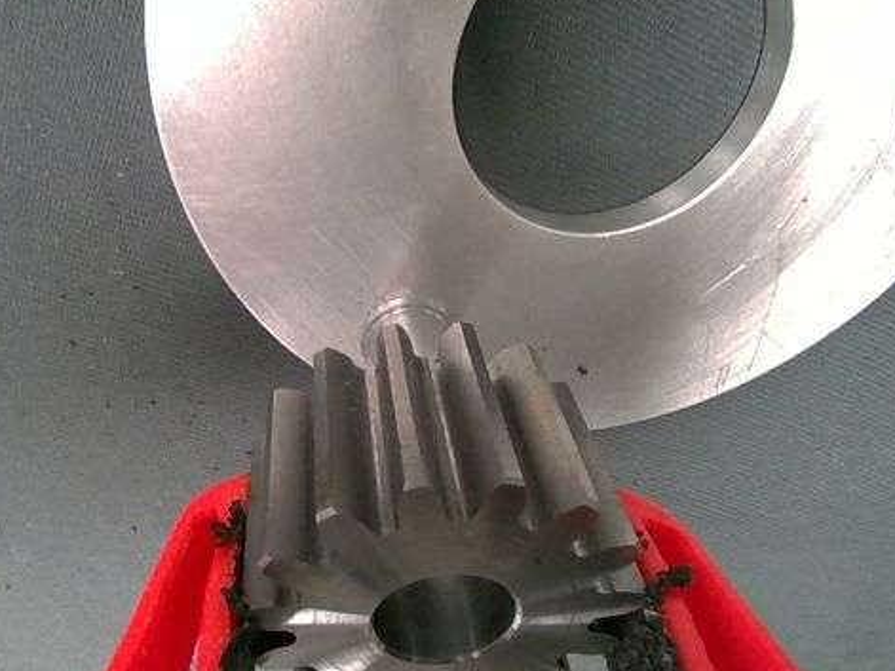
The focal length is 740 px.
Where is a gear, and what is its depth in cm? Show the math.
Location: (441, 544)
Edge pixels: (245, 557), (607, 480)
Size in the image = √((607 − 245)² + (557 − 480)²) = 370 px
Physical size ≈ 3.8 cm
Depth = focal length × physical size ÷ size in the image = 740 × 3.8 ÷ 370 = 7.6 cm
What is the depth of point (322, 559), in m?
0.070
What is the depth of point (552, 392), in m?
0.079
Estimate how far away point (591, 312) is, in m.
0.128
